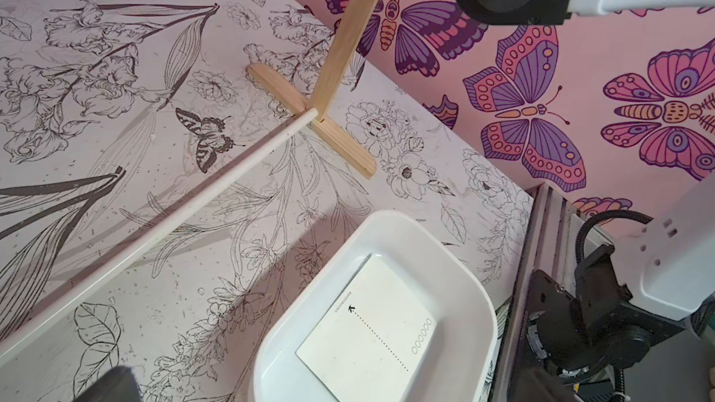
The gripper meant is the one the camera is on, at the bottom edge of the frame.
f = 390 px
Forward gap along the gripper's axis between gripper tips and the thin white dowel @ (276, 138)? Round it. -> I'd say 15 inches.
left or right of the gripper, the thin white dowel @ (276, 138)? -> The thin white dowel @ (276, 138)? left.
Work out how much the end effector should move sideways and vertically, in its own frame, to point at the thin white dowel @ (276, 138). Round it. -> Go 3 inches left and 4 inches down.
